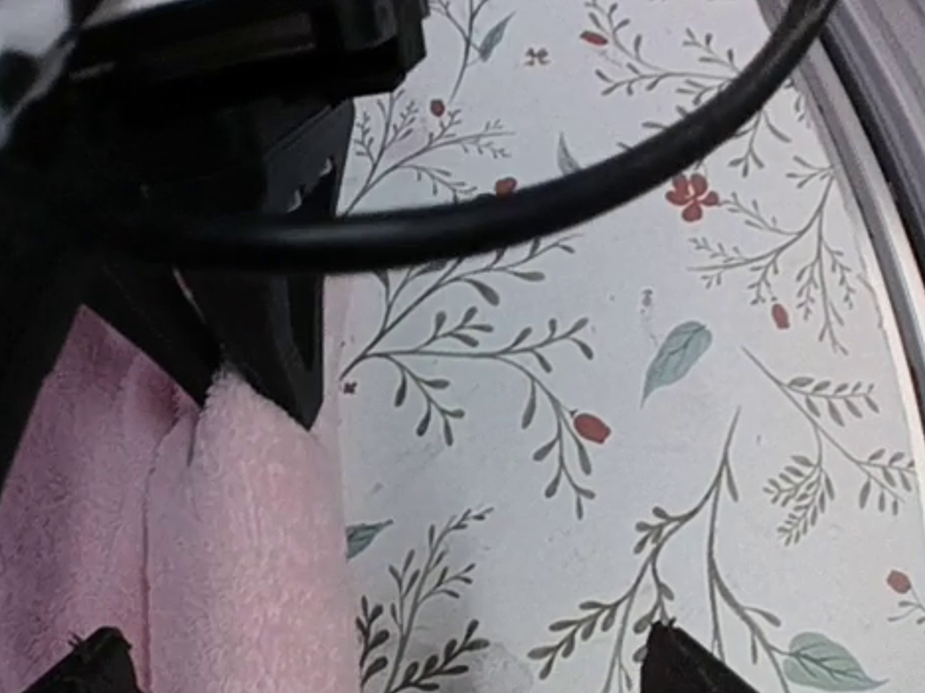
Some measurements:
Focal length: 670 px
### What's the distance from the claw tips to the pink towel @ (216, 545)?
Approx. 5.3 centimetres.

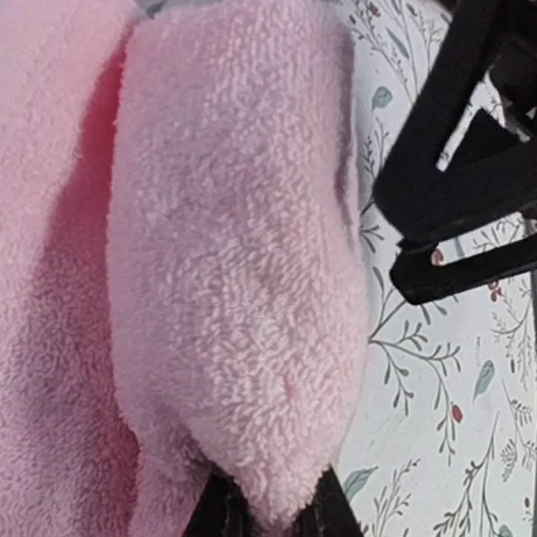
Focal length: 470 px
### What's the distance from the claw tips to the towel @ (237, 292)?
Approx. 4.3 centimetres.

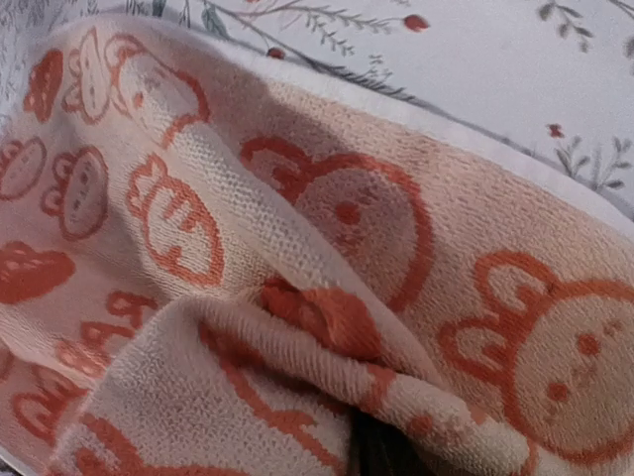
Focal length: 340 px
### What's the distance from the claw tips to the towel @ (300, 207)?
Approx. 6.1 centimetres.

